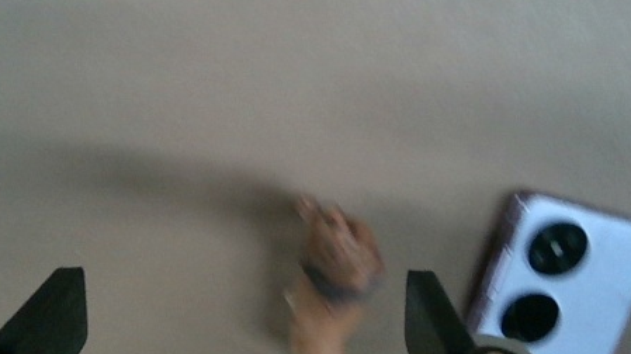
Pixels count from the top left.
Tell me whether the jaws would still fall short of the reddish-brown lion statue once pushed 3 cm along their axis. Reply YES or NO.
YES
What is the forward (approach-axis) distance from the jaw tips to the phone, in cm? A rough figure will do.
About 11 cm
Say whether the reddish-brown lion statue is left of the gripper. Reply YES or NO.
NO
